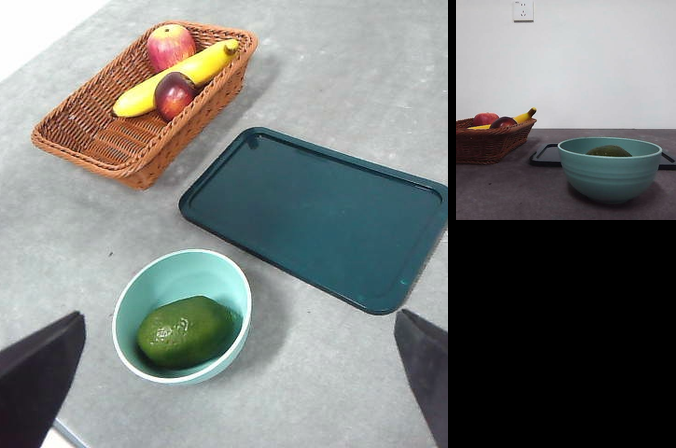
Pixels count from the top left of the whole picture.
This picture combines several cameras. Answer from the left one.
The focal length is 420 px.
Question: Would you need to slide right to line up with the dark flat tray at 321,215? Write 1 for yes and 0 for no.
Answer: 1

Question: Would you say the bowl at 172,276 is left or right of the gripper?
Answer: Left, judging by the image.

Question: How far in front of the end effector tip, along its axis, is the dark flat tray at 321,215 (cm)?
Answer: Looks like 31.4 cm.

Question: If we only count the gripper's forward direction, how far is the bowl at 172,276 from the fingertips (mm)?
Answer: Approx. 250 mm.

